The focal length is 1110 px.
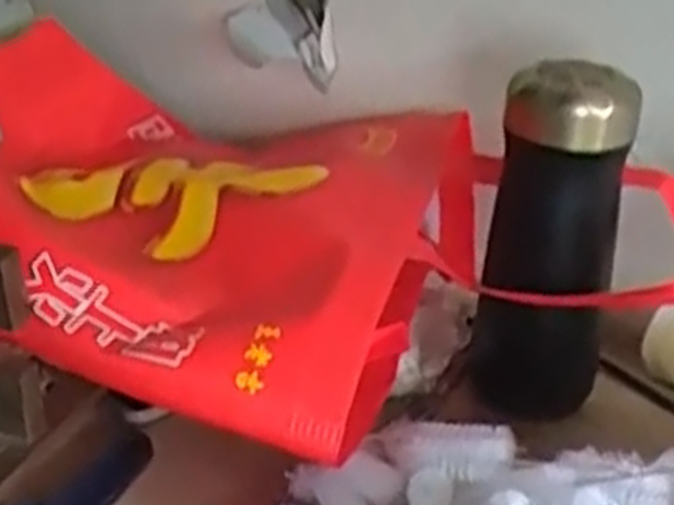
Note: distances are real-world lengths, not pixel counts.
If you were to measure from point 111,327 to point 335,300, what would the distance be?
115mm

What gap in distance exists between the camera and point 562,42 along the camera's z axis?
0.778 m

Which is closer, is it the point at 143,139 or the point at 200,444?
the point at 200,444

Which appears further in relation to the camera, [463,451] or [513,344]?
[513,344]

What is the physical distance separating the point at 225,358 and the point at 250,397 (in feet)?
0.078

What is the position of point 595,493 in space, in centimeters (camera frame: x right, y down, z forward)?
(10.8, 10.1, 46.5)

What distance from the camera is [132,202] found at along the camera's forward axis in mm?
689

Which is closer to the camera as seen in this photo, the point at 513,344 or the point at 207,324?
the point at 207,324

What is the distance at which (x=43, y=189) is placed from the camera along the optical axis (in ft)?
2.364

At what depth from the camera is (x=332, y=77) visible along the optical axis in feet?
2.862

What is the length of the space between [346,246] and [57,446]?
0.604 ft

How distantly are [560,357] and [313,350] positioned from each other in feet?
0.642

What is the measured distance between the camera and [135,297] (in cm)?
58.5

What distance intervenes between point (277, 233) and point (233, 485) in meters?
0.141

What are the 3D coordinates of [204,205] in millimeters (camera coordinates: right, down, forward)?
(-80, -28, 666)

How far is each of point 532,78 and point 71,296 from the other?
0.268 meters

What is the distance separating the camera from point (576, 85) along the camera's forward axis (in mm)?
577

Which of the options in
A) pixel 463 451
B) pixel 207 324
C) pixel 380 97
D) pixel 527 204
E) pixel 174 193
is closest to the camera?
pixel 463 451

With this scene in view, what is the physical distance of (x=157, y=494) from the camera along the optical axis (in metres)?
0.596

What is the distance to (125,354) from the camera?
552mm

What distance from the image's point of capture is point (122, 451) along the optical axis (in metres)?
0.602

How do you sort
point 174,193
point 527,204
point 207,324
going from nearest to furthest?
1. point 207,324
2. point 527,204
3. point 174,193

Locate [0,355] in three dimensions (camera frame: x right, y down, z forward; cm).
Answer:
(-17.1, 5.3, 56.1)
